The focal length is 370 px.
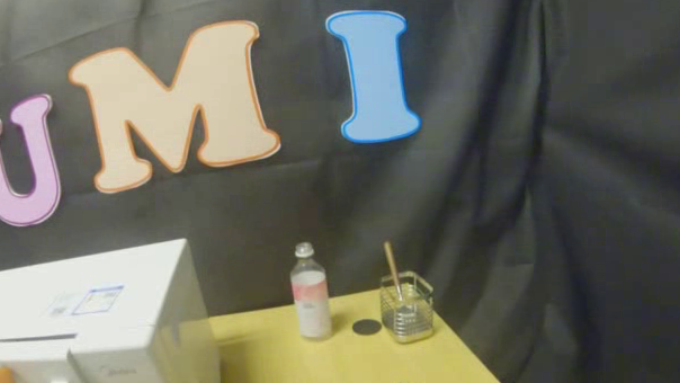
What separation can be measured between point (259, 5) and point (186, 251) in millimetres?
519

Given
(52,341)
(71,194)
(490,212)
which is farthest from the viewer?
(490,212)

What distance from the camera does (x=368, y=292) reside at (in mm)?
754

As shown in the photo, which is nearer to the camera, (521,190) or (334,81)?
(334,81)

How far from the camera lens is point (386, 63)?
2.154 feet

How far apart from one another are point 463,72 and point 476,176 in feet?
0.822

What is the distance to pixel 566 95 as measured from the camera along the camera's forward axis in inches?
25.63

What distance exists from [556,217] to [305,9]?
72.2cm

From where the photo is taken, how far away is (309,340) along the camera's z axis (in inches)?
23.09

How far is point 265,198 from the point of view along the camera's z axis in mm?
660

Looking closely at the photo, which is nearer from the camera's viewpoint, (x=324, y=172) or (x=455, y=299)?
(x=324, y=172)

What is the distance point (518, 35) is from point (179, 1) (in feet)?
2.347

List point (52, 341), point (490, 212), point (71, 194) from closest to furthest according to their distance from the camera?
1. point (52, 341)
2. point (71, 194)
3. point (490, 212)

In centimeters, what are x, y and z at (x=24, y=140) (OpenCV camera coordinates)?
(-63.4, -15.8, 52.3)

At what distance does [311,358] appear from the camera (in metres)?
0.533

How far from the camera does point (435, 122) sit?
2.292 feet

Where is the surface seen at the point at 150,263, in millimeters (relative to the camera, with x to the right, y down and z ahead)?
(-237, 96, 399)

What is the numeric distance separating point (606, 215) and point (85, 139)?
3.402 ft

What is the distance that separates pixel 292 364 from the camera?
51.9 cm

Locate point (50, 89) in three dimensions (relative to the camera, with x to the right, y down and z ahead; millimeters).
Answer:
(-559, -266, 521)

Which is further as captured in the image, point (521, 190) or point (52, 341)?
point (521, 190)

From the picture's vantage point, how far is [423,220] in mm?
728

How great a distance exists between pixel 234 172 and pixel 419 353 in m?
0.480
